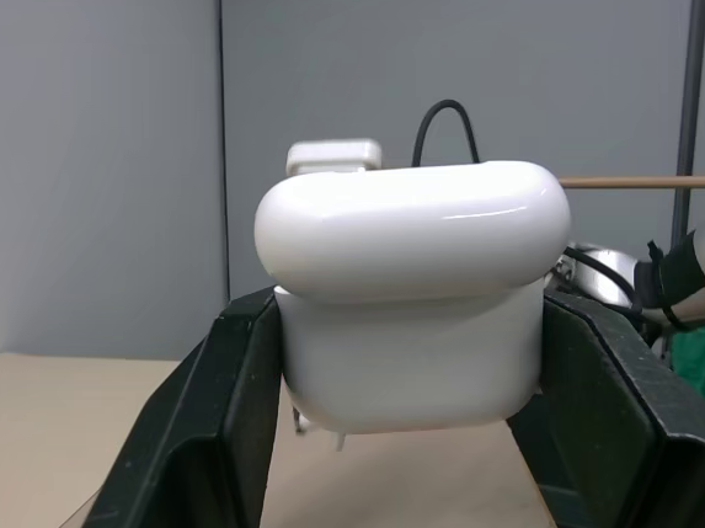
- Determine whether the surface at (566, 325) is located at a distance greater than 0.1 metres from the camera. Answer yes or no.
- No.
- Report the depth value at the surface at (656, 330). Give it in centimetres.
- Relative to the camera, the surface at (656, 330) sits at a depth of 33.9 centimetres.
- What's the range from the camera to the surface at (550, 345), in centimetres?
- The range from the camera to the surface at (550, 345) is 8.8 centimetres.
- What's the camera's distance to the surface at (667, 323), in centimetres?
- The surface at (667, 323) appears at a camera distance of 33.2 centimetres.
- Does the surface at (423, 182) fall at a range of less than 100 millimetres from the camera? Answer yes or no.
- Yes.
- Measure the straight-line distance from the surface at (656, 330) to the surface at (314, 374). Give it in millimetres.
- Measured point to point, the surface at (656, 330) and the surface at (314, 374) are 337 millimetres apart.
